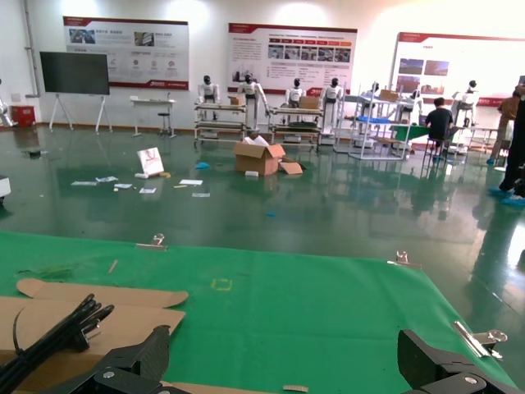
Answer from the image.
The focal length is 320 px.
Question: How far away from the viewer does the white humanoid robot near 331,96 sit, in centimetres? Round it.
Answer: 643

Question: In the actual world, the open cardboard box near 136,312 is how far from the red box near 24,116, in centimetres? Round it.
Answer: 862

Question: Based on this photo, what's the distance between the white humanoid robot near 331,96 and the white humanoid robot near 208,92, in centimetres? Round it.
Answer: 253

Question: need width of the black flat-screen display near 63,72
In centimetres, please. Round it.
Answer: 85

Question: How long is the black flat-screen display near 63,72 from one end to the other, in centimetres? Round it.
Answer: 149

